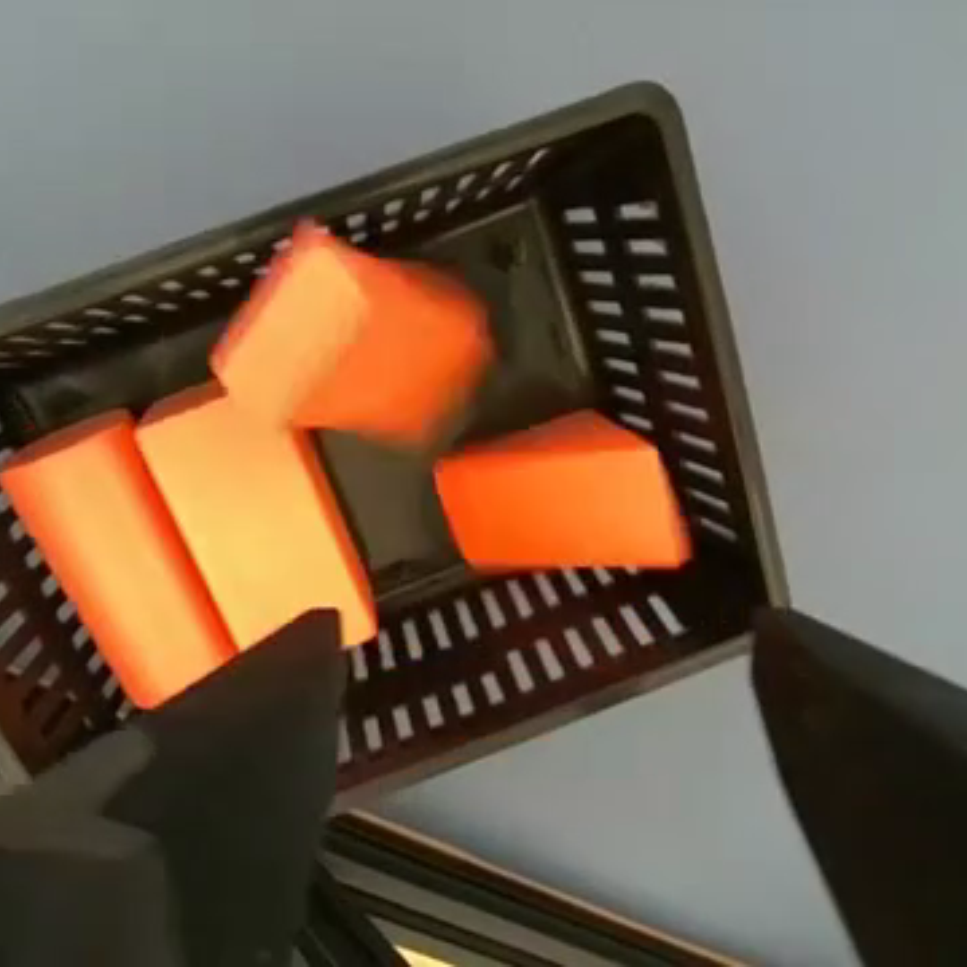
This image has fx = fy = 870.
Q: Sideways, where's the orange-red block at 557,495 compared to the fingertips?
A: Right: 0.8 cm.
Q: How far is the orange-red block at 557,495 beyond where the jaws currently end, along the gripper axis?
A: 8.1 cm.
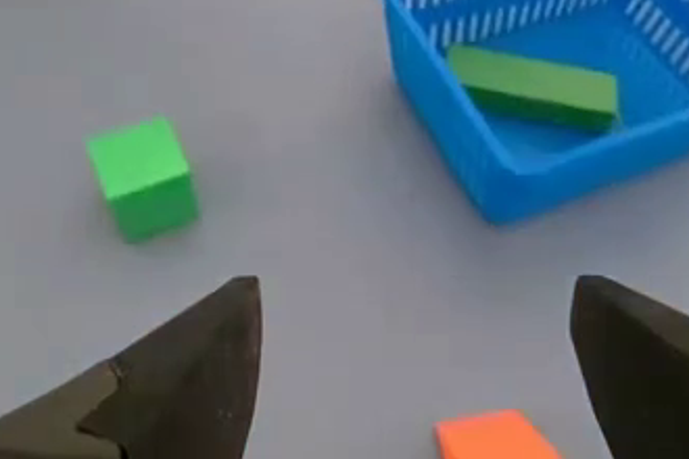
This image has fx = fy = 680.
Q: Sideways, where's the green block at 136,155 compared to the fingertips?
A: Left: 8.6 cm.
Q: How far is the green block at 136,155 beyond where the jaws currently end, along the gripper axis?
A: 12.8 cm.
